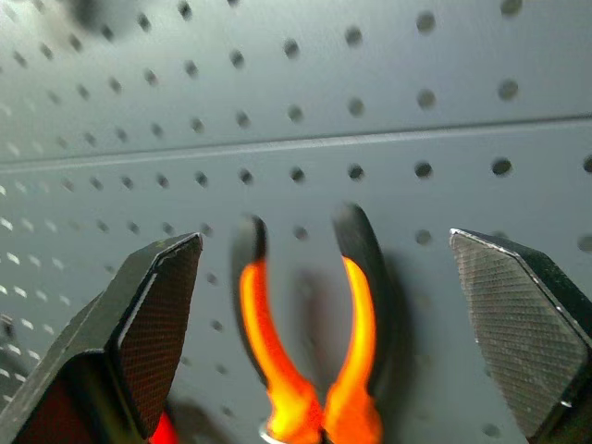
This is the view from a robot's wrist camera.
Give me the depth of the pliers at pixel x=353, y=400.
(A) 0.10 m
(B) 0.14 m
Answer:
(B)
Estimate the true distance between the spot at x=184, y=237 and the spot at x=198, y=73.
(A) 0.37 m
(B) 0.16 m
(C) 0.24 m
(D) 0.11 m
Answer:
(D)
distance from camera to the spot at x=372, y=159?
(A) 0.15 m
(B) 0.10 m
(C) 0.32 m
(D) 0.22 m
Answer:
(A)
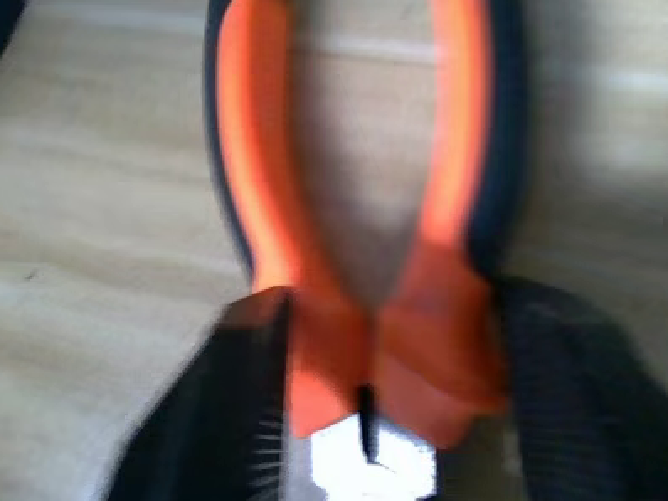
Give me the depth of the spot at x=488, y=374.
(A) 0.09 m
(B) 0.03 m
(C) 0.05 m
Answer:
(A)
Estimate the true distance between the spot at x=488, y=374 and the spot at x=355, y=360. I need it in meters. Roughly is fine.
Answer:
0.02 m.
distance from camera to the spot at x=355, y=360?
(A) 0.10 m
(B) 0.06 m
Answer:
(A)
